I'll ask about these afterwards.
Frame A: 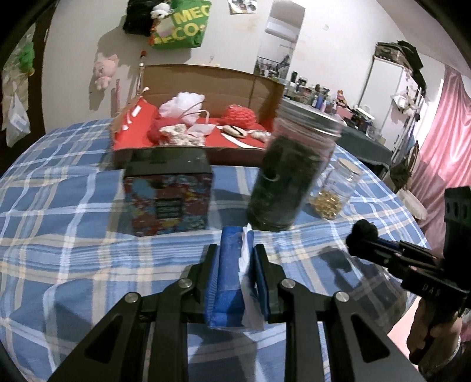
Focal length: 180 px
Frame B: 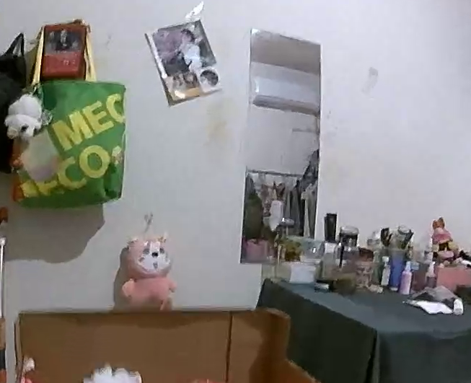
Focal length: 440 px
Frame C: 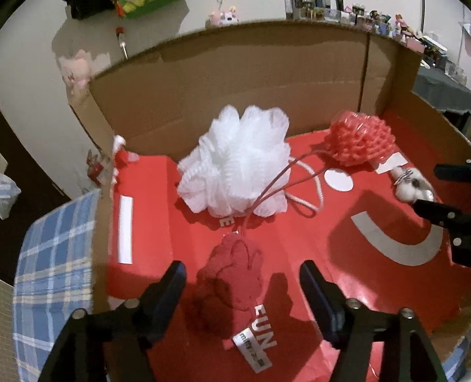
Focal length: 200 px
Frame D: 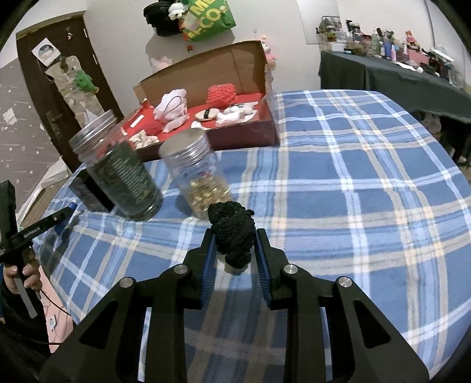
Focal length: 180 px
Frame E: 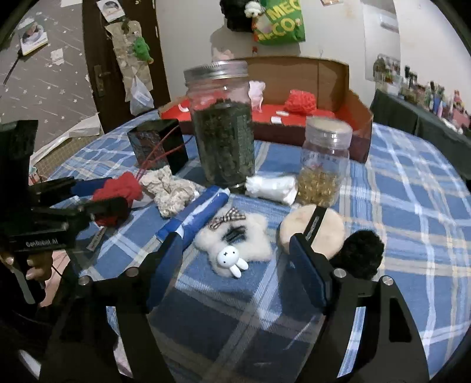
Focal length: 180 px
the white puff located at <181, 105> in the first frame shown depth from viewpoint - 316 mm
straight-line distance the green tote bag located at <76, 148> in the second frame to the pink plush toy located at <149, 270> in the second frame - 451 mm
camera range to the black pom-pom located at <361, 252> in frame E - 92 mm
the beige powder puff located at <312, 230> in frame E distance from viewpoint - 127 mm
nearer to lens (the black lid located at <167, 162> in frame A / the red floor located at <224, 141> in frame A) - the black lid
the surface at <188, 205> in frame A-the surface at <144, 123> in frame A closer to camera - the surface at <188, 205> in frame A
